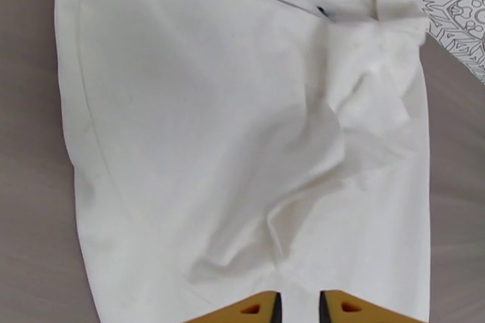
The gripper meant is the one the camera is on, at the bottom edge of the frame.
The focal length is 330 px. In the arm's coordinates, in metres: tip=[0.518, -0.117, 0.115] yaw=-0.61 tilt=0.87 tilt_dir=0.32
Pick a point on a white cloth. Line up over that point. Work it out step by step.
White cloth: pixel (246, 132)
Going straight down, the gripper lands at: (192, 263)
Error right in the picture: about 0.033 m
Error up in the picture: about 0.080 m
Picture right, in the arm's axes = (cos(yaw), sin(yaw)) = (cos(-0.61), sin(-0.61)) = (0.820, -0.573)
Picture up, in the arm's axes = (-sin(yaw), cos(yaw)) = (0.573, 0.820)
Move = error right * picture right + error up * picture up = 0.033 * (0.820, -0.573) + 0.080 * (0.573, 0.820) = (0.073, 0.047) m
Target = tip + move = (0.518, -0.117) + (0.073, 0.047) = (0.591, -0.070) m
Length of the move = sqrt(0.073^2 + 0.047^2) = 0.087 m
Lined up before moving (within 0.02 m)? 0.087 >= 0.02, so no
